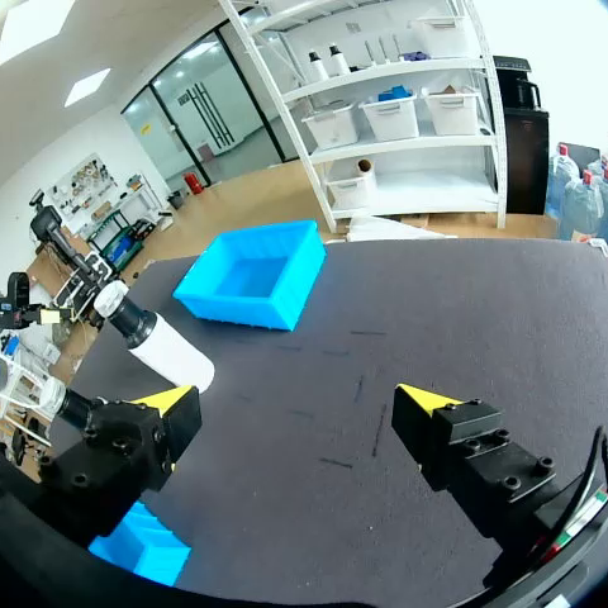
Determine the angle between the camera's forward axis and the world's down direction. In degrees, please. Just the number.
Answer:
45
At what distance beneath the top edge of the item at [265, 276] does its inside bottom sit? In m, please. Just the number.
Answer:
0.070
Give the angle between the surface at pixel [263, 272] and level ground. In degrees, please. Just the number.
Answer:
1
